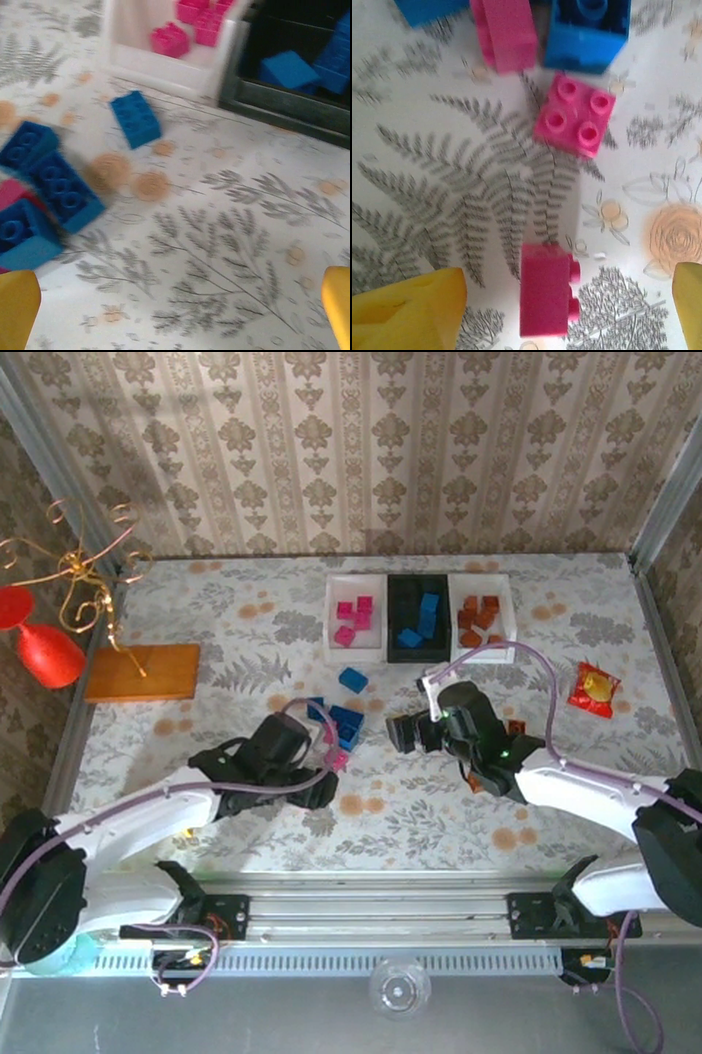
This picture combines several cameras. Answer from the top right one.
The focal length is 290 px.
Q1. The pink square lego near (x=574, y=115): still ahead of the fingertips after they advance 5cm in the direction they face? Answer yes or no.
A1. Yes.

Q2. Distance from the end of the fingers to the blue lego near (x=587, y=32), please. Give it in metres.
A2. 0.092m.

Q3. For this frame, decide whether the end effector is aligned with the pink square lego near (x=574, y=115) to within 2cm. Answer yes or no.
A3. No.

